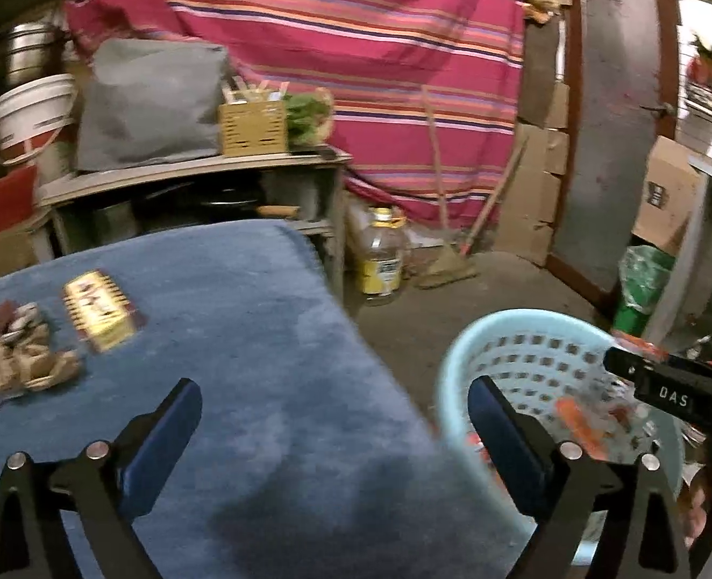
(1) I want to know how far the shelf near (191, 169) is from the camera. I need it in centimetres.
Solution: approx. 64.1 centimetres
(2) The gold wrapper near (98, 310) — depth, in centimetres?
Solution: approx. 24.2 centimetres
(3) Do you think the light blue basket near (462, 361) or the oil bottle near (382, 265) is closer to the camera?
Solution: the light blue basket
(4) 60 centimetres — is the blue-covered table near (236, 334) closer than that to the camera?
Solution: yes
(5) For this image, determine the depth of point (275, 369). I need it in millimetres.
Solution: approx. 231 millimetres
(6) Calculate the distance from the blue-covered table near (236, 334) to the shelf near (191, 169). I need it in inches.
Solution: approx. 22.0 inches
